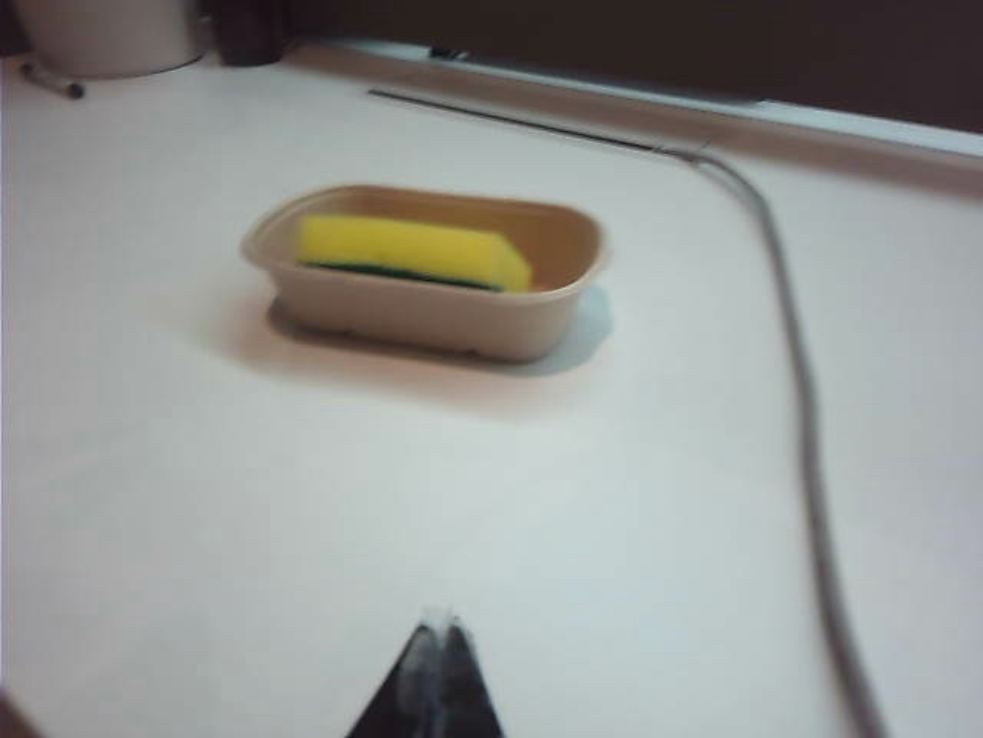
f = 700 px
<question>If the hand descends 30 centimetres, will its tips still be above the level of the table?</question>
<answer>No</answer>
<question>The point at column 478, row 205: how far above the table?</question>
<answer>Around 4.2 centimetres</answer>
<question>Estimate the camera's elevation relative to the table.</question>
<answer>Around 21.0 centimetres</answer>
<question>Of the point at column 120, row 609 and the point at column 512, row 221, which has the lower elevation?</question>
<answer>The point at column 120, row 609</answer>
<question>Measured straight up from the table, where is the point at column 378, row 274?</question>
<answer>Around 4.4 centimetres</answer>
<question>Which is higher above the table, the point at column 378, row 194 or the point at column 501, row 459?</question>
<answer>The point at column 378, row 194</answer>
